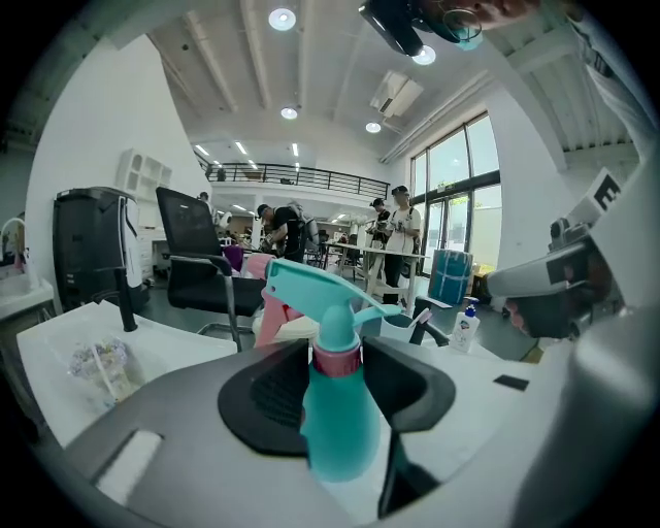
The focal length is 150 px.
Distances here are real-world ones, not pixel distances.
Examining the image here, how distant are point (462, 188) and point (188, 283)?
4.926 m

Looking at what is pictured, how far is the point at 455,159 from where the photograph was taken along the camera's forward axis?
120.20 inches

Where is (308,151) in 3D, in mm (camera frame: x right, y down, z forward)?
(-869, -4223, 5179)

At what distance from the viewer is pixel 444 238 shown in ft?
11.853

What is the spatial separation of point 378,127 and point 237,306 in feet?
19.198

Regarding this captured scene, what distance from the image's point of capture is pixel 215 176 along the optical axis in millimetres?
4725

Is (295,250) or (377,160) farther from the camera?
(377,160)

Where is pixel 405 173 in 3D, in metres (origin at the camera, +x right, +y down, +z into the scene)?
(2.663, -3.163, 4.856)

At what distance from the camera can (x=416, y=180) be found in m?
4.803

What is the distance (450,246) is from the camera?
3468 millimetres

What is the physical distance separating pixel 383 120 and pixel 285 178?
4.000 m

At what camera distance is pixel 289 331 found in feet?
1.851

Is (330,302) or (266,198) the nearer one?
(330,302)

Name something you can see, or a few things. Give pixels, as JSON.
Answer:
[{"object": "teal spray bottle", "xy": [332, 423]}]

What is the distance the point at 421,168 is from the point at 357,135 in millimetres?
2717

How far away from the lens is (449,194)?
3.343 m

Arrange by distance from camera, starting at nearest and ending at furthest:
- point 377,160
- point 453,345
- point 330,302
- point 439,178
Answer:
1. point 330,302
2. point 453,345
3. point 439,178
4. point 377,160

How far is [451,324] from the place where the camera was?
1.534 metres
